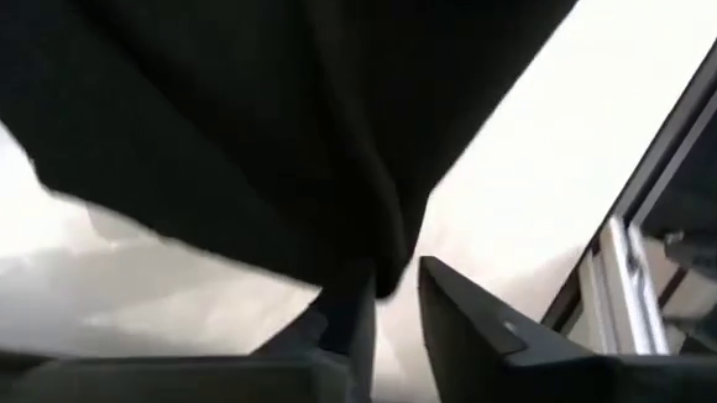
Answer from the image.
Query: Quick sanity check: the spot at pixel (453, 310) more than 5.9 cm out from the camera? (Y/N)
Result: Y
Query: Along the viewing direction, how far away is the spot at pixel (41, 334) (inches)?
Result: Around 4.4 in
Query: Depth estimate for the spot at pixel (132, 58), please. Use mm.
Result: Around 98 mm
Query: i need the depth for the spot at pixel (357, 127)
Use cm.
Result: Around 11.8 cm
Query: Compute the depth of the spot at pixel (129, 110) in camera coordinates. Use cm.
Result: Around 9.9 cm
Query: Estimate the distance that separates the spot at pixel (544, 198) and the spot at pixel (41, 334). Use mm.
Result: Around 171 mm
